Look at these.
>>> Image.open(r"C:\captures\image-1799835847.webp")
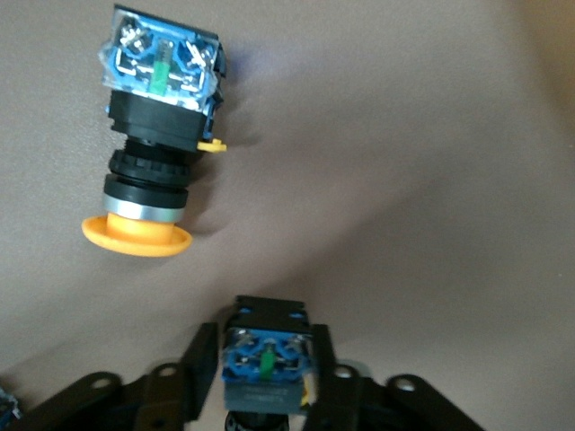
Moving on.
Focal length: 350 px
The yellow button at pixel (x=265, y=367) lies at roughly 5.5 in from the camera.
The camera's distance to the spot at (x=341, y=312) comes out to 6.6 in.
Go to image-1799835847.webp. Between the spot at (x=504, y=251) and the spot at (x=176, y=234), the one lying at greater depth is the spot at (x=504, y=251).
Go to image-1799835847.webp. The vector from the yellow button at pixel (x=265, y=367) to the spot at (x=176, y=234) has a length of 2.5 in.
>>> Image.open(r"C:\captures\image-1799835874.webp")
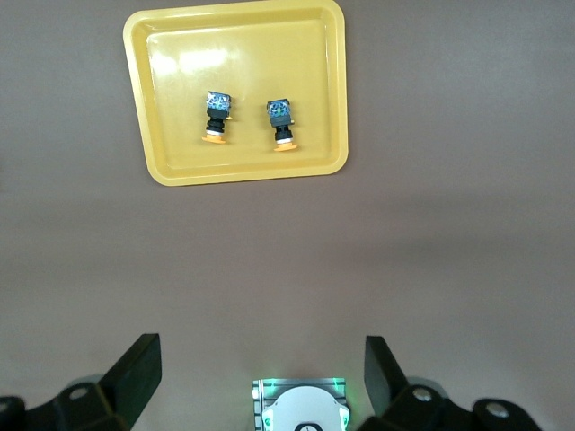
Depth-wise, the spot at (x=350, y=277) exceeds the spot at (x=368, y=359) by 20.6 in.
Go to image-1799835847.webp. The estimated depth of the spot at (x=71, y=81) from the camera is 5.4 in.
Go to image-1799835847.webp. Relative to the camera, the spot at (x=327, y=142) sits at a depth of 5.8 in.
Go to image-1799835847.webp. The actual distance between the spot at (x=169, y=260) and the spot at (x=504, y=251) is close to 6.2 in.
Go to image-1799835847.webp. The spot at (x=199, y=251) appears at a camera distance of 6.2 in.
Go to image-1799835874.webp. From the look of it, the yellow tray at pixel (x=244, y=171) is 23.2 in from the camera.
